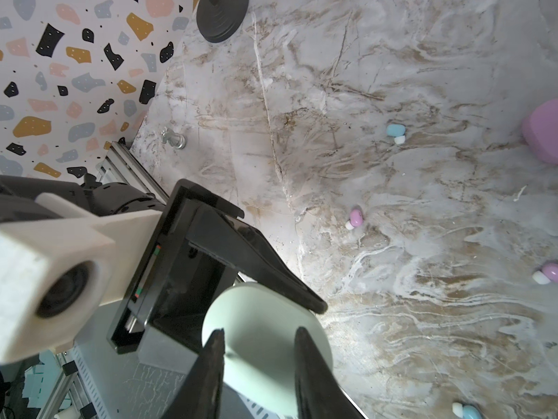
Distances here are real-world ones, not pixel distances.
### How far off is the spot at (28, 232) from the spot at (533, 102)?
Roughly 0.422 m.

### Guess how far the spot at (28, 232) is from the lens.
0.060 m from the camera.

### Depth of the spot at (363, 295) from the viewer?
Close to 0.328 m.

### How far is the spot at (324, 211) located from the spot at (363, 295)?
The distance is about 0.119 m.

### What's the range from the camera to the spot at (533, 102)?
Maybe 0.276 m.

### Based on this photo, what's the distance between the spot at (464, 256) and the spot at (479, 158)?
Somewhere around 0.107 m.

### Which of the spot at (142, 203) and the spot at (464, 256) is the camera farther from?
That would be the spot at (464, 256).

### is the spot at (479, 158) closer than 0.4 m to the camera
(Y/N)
Y.

